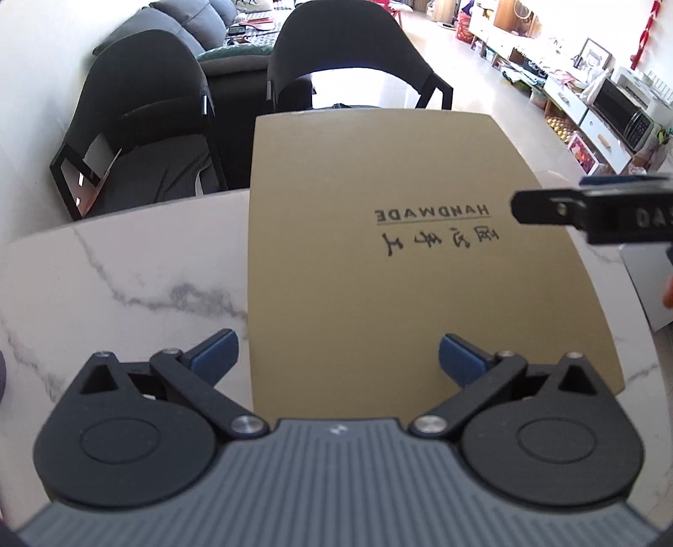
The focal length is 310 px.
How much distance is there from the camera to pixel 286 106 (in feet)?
3.104

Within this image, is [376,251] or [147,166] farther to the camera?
[147,166]

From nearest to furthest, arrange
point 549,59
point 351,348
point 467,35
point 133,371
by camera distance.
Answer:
point 133,371 → point 351,348 → point 549,59 → point 467,35

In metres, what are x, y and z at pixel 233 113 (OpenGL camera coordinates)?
(-0.340, 0.475, -0.897)

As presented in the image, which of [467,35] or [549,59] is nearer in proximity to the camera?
[549,59]

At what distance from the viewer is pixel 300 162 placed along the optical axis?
9.09 inches

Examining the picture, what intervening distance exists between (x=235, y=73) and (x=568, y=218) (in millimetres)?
1105

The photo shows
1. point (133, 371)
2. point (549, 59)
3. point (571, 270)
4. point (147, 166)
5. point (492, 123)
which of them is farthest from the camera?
point (549, 59)

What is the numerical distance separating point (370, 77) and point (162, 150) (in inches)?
68.56

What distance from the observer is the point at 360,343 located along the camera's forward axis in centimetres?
16.2

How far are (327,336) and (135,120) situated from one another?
42.86 inches

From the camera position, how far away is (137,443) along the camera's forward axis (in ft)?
0.157

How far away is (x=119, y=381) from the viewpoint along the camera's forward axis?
7.0 centimetres

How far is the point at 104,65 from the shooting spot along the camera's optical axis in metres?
0.597

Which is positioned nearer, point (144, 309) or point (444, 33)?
point (144, 309)

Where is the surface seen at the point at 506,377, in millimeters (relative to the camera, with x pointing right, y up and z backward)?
(50, -35, -79)

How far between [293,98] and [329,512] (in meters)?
1.088

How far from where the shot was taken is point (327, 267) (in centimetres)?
18.5

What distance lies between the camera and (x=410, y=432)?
0.201 feet

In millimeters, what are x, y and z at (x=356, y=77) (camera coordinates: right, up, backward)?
(128, 1340, -2022)

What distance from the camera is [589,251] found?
0.349 metres

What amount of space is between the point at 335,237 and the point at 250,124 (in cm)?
90.4

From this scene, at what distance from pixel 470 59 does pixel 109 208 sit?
3244 millimetres
